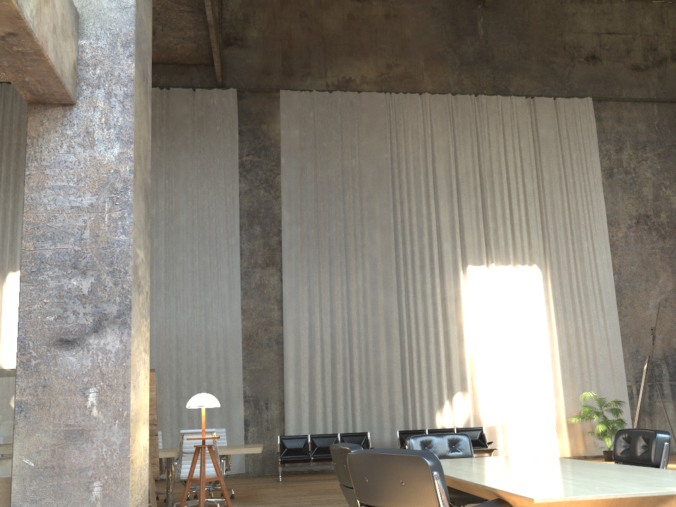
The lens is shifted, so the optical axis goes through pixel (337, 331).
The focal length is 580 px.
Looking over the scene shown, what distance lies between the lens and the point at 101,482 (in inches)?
146

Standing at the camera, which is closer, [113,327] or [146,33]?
[113,327]

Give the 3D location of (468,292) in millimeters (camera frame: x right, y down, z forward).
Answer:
(2942, -884, 13089)

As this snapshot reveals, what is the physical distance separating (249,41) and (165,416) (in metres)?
8.87

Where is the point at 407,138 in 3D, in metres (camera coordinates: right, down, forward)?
(1.63, -4.51, 13.54)

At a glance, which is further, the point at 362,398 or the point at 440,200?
the point at 440,200

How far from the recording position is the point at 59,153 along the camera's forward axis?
4.03 meters

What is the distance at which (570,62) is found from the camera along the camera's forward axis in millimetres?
14586

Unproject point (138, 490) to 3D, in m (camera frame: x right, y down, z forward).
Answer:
(-1.37, 1.09, 3.98)

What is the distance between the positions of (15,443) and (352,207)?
34.1ft

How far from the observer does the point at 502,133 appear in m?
13.9

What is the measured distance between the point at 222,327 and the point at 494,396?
20.1ft

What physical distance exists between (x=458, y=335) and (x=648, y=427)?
16.1 ft

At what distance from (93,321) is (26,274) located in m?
0.55

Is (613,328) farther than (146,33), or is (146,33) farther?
(613,328)

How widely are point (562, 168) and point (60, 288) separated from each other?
1290 centimetres

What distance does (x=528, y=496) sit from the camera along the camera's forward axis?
90.3 inches

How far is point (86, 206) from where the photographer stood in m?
3.99

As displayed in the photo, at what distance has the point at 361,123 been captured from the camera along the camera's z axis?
44.2 ft

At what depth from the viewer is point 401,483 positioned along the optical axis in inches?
101

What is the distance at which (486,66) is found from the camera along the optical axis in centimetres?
1431

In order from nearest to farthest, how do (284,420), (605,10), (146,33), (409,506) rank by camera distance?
(409,506)
(146,33)
(284,420)
(605,10)

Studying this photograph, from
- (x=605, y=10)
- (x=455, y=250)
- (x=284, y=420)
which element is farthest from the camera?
(x=605, y=10)
